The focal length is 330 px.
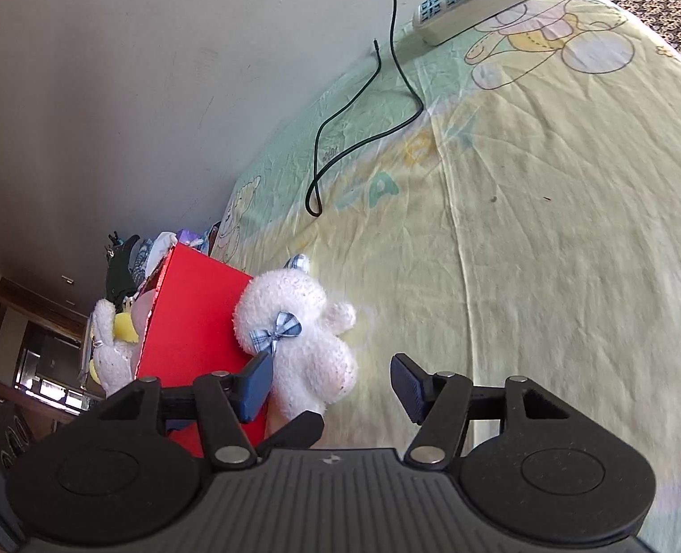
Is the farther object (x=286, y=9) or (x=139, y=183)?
(x=139, y=183)

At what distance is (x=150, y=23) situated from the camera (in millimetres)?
388

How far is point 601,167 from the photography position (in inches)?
5.39

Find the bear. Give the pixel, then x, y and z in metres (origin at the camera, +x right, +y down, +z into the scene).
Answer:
(300, 327), at (-0.028, 0.036, 0.231)

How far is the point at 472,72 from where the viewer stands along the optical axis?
9.88 inches

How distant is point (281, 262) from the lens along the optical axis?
0.38 meters

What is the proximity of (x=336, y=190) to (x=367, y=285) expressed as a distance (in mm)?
141

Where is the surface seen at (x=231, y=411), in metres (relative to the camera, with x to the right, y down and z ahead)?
(-0.026, 0.033, 0.072)

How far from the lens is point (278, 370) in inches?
8.93

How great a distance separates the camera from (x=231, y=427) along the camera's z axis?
2.58 inches

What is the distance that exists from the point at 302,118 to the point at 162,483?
617 mm

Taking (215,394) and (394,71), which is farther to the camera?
(394,71)

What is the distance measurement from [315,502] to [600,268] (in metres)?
0.16

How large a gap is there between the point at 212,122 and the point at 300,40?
265mm

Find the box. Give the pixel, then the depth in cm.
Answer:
[192, 327], 26.6 cm

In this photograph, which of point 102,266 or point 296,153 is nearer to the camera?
point 296,153

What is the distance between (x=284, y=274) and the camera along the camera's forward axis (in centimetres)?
24.7

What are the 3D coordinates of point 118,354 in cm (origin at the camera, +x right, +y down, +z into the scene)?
(-24.2, 8.6, 29.8)

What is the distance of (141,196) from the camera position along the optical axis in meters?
0.83
